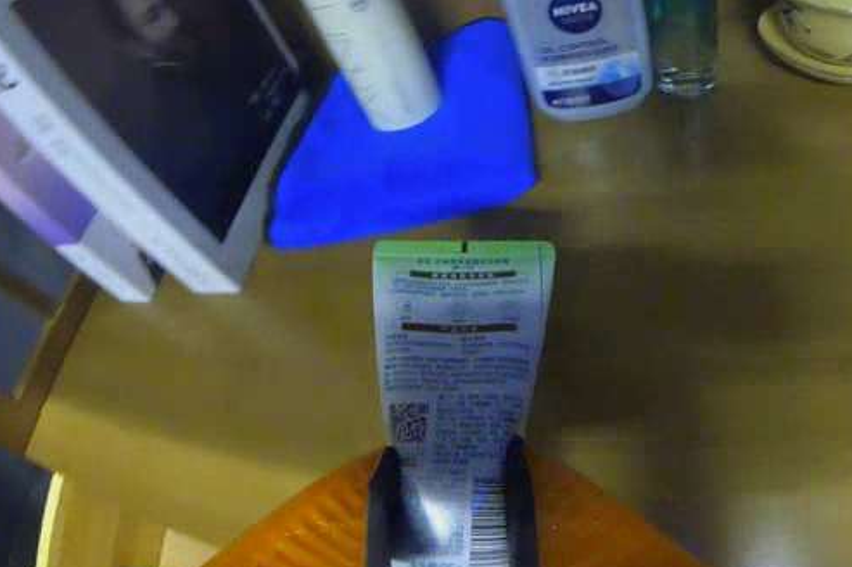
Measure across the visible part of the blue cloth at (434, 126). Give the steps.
True span ≈ 13.0 cm
Endpoints: (285, 165), (528, 103)
Apparent span = sqrt((528 - 285)^2 + (165 - 103)^2) = 251 px
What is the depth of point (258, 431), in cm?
21.7
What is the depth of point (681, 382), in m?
0.179
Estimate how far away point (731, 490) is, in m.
0.148
